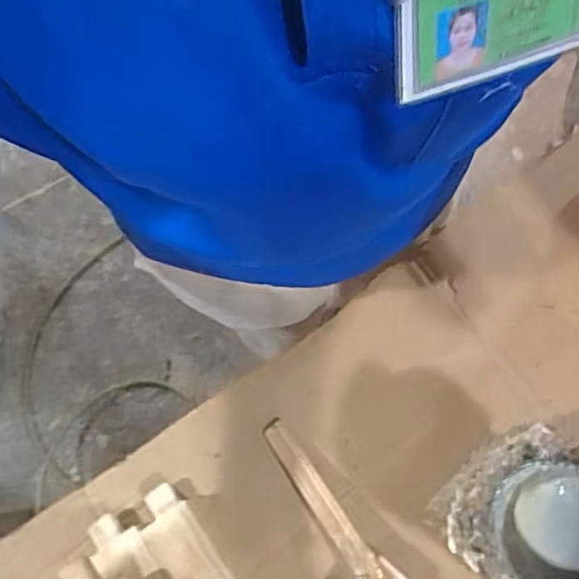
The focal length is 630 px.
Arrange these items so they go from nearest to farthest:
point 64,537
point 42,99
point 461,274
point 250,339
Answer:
1. point 42,99
2. point 64,537
3. point 461,274
4. point 250,339

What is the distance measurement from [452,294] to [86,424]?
95.1 cm

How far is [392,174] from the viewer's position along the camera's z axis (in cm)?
35.3

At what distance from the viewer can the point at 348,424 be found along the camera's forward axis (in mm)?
582

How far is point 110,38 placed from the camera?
232 millimetres

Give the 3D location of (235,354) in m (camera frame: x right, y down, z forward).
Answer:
(-0.109, 0.139, 1.348)

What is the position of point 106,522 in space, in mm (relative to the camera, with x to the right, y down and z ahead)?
(-154, 200, 555)

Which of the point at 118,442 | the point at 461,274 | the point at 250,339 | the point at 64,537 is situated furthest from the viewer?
the point at 118,442

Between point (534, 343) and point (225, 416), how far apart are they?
1.011 feet

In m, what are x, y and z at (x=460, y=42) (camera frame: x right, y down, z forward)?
(0.072, -0.103, 0.260)

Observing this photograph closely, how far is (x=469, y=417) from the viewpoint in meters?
0.571

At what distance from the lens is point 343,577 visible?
54.3cm

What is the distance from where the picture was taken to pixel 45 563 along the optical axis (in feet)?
1.848

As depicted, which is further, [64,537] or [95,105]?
[64,537]

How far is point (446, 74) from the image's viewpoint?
26.9 cm

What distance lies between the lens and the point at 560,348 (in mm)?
600

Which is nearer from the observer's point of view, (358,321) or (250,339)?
(358,321)

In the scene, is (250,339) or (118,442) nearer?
(250,339)

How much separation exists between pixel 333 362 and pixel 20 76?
1.376ft

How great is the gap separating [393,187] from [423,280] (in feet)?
0.870

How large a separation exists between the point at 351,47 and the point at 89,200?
1325 mm

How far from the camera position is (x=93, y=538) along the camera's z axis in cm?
56.1

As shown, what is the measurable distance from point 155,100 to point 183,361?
1129 mm
